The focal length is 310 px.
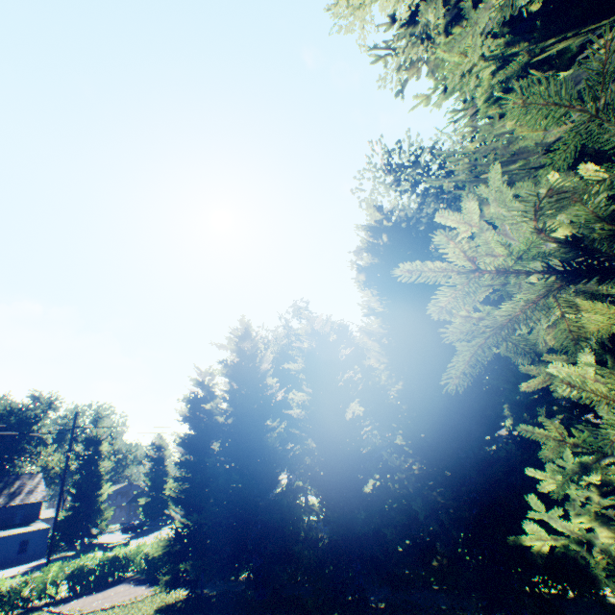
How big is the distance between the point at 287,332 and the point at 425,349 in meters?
26.9

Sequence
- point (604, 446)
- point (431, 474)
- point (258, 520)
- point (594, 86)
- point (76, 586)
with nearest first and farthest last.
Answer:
1. point (594, 86)
2. point (604, 446)
3. point (431, 474)
4. point (258, 520)
5. point (76, 586)

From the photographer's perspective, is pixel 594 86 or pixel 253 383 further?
pixel 253 383

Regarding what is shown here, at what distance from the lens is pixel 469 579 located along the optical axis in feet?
27.8

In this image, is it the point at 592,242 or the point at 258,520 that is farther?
the point at 258,520

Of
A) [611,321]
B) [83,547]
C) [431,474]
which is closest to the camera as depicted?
[611,321]

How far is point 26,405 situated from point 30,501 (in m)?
22.6

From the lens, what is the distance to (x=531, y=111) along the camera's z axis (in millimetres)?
1973

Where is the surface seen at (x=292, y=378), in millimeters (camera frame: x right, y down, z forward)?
(-1773, 8405, 36594)

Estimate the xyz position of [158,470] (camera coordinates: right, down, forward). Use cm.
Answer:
(-3016, 3287, 6206)

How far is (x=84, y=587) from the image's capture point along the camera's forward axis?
20812 millimetres

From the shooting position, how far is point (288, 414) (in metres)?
33.6

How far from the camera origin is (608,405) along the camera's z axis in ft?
9.00

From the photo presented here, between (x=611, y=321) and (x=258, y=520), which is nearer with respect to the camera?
(x=611, y=321)

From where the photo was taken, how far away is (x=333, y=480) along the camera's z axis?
39.3 ft

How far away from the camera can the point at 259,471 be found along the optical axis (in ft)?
49.2

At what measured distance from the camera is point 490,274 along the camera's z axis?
8.92ft

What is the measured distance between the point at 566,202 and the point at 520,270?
1.90ft

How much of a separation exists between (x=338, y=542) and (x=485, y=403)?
7.53m

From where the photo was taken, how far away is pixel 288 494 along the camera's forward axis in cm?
1619

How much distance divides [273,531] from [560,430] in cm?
1403

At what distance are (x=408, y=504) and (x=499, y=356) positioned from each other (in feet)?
37.8

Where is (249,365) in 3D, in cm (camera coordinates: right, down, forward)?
(-339, 339, 1795)
